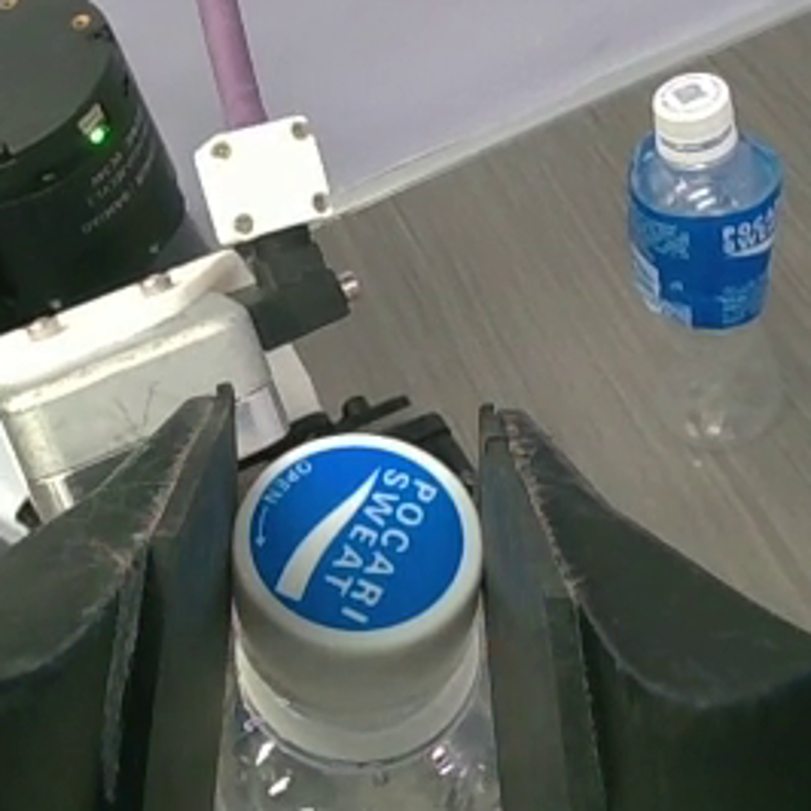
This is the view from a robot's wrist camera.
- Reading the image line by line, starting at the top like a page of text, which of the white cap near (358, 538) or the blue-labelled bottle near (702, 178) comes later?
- The white cap.
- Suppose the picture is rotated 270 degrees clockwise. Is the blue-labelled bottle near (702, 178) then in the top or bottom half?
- Top.
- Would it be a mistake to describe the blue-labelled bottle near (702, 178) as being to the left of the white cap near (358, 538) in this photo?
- Yes.
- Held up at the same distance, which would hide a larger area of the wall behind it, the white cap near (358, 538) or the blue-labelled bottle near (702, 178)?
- The blue-labelled bottle.
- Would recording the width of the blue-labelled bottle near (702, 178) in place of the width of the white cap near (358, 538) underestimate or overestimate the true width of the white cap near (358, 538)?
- Overestimate.
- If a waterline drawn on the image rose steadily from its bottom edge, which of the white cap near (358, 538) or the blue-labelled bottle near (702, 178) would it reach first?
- The white cap.
